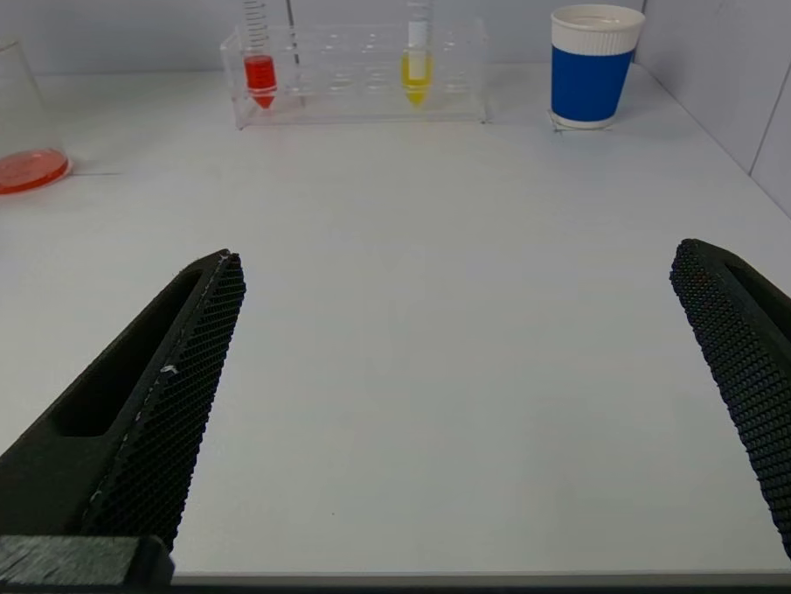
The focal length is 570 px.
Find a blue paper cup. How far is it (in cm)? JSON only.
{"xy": [594, 35], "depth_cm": 45.6}
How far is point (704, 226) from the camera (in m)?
0.388
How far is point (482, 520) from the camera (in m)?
0.226
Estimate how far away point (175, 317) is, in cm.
10.3
